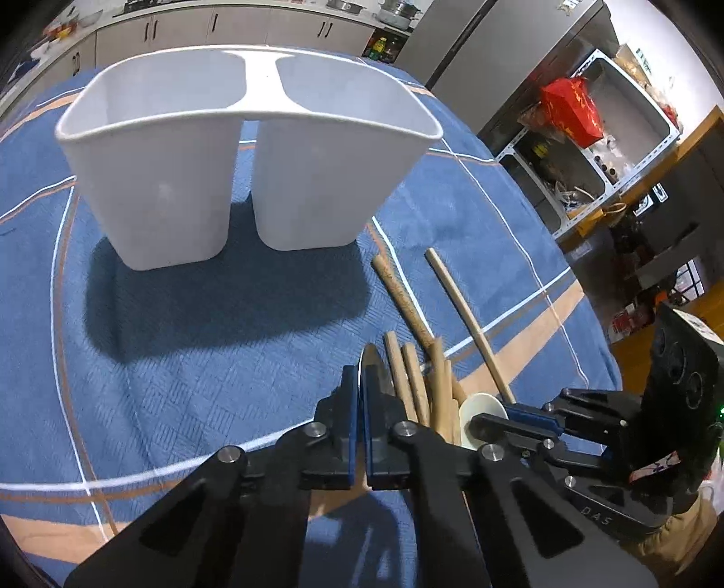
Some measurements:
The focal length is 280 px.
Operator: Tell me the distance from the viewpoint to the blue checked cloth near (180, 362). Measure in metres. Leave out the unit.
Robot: 0.107
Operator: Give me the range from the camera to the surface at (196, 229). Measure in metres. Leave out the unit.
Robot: 0.109
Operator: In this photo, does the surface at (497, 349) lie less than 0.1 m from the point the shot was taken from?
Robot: No
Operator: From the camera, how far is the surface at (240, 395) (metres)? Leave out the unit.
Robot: 0.114
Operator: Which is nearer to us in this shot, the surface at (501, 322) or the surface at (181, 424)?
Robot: surface at (181, 424)
